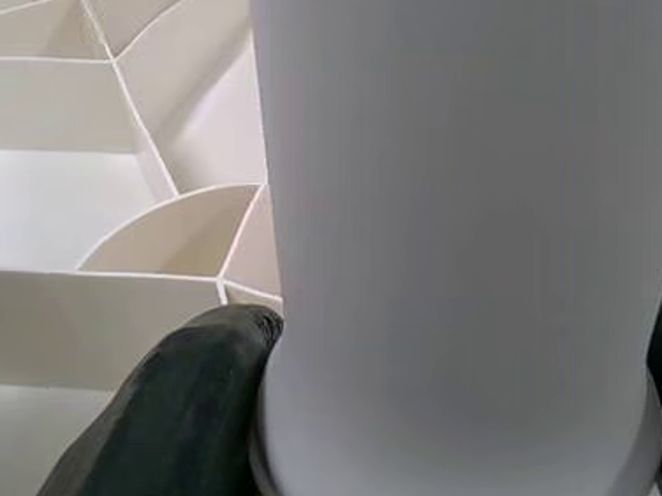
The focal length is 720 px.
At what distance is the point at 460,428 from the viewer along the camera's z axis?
6.0 centimetres

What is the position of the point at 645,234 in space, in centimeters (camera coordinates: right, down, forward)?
(2.5, -0.1, 5.5)

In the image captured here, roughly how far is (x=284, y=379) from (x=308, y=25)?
0.112ft

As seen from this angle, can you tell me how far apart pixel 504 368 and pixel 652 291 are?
0.015 meters

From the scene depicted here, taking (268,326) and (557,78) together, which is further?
(268,326)

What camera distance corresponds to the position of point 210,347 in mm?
77

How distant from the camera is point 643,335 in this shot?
0.200 feet

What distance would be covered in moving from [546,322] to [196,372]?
0.036 meters

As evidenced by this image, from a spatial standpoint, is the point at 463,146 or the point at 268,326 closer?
the point at 463,146

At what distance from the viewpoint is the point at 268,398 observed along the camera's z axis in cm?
7.4

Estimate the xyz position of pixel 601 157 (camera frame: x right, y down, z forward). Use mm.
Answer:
(20, -7, 51)

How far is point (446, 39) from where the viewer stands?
4.8cm

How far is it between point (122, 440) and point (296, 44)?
37 millimetres

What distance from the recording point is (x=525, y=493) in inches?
2.44

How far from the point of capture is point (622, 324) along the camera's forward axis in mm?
58

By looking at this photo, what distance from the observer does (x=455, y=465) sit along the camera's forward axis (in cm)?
6.1

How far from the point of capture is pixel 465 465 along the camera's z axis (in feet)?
0.201

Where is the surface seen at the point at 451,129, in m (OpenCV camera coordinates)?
(0.009, -0.008, 0.050)

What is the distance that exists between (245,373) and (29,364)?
0.409 ft

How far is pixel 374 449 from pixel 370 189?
0.96 inches
